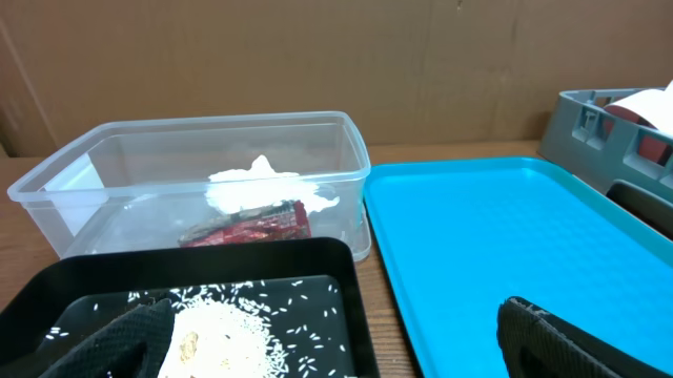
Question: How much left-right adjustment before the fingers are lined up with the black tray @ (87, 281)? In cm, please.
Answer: left by 22.9 centimeters

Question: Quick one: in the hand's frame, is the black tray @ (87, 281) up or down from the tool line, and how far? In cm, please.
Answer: down by 14.0 centimeters

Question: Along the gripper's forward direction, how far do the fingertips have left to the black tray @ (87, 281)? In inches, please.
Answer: 6.7 inches

